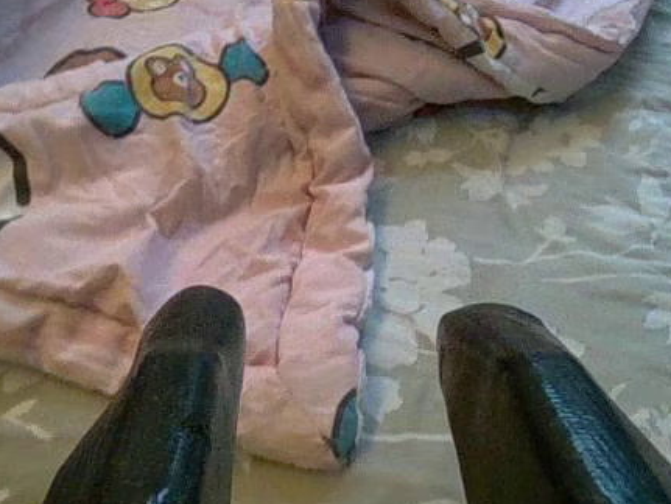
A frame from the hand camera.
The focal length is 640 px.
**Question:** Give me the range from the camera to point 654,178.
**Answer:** 0.467 m

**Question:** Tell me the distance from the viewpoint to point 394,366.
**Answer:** 0.362 m

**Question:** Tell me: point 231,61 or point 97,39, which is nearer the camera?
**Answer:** Point 231,61

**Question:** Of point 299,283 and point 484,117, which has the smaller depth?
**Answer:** Point 299,283

